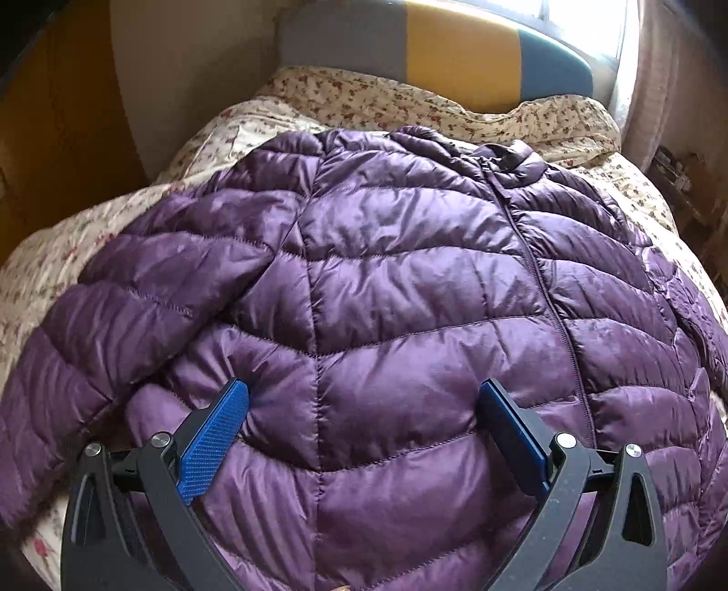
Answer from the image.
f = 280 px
Query: At which pixel can you see a purple puffer jacket, and how far away, in inches? Answer in JSON.
Result: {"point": [386, 291], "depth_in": 5.5}
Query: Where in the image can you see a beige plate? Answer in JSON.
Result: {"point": null}
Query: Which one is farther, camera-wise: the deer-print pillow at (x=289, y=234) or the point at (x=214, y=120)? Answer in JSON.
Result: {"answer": null}
Query: camera to the point at (x=470, y=362) distance pls
I need it in inches. Answer in JSON.
Result: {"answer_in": 4.6}
